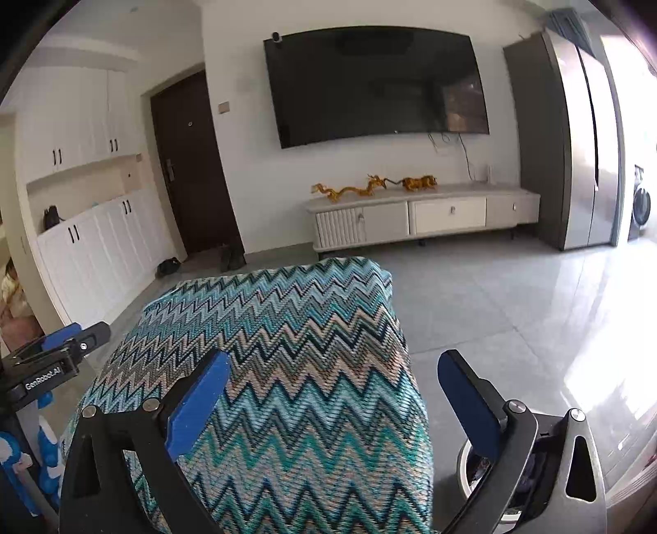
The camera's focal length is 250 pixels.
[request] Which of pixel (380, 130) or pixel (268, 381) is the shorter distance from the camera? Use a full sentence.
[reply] Measured from the camera, the closer of pixel (380, 130) and pixel (268, 381) is pixel (268, 381).
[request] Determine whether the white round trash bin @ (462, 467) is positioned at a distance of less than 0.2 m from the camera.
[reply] no
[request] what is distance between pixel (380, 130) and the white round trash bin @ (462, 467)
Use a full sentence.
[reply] The actual distance between pixel (380, 130) and the white round trash bin @ (462, 467) is close to 1.80 m.
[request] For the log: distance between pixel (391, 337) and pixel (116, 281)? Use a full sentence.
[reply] A string stretched from pixel (391, 337) to pixel (116, 281) would measure 2.34 m.
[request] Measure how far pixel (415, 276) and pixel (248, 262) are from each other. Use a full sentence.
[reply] The actual distance between pixel (415, 276) and pixel (248, 262) is close to 1.26 m.
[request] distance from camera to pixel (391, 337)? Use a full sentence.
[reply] Seen from the camera, pixel (391, 337) lies at a depth of 0.36 m.
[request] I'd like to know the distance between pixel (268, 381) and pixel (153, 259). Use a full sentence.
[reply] Taking depth into account, pixel (268, 381) and pixel (153, 259) are 2.57 m apart.
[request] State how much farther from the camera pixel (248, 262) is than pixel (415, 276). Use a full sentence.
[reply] The extra depth of pixel (248, 262) over pixel (415, 276) is 0.51 m.
